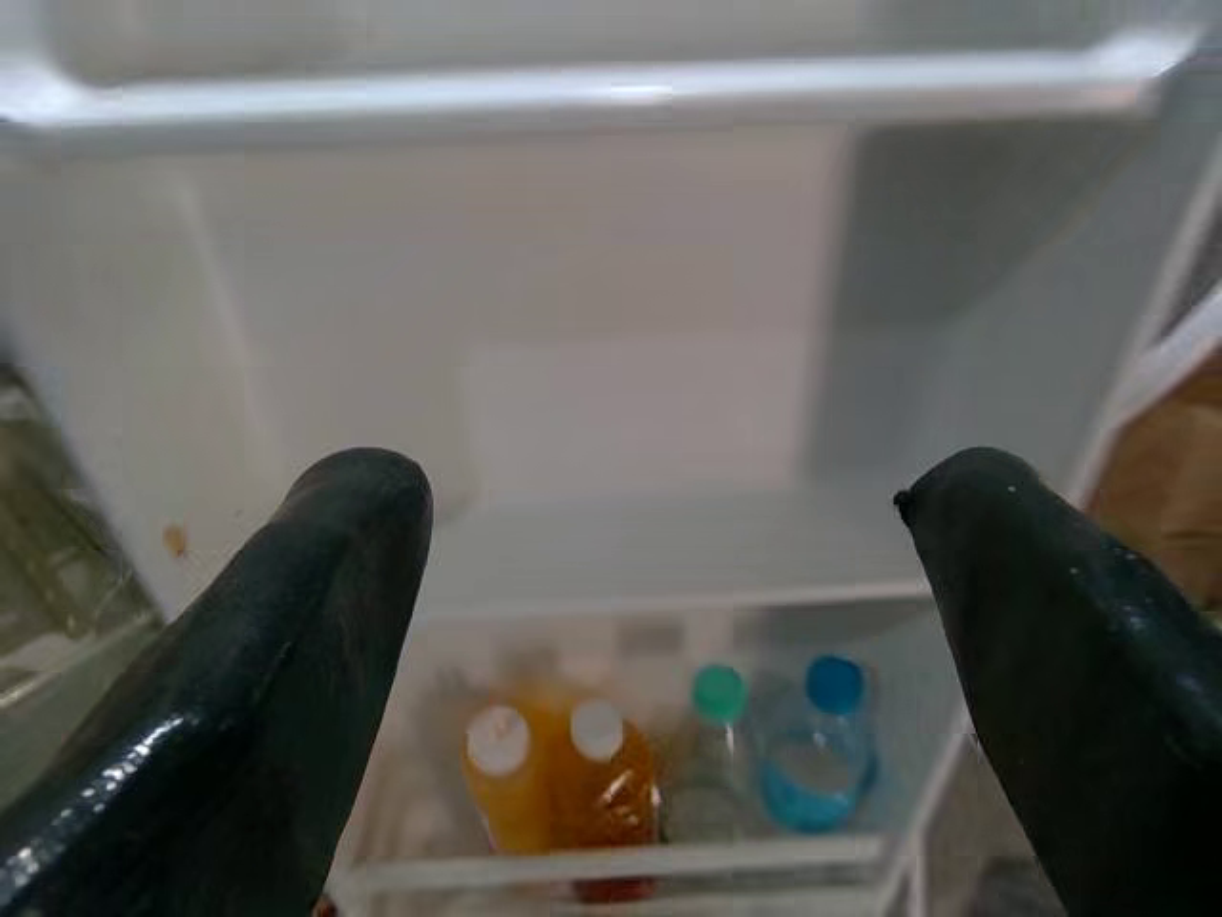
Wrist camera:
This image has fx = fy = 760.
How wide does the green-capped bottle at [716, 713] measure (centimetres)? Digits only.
4.4
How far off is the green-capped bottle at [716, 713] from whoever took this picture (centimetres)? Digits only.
42.9
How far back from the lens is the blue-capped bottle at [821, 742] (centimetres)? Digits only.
42.4
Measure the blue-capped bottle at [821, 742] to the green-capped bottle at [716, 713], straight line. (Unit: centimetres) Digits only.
6.0
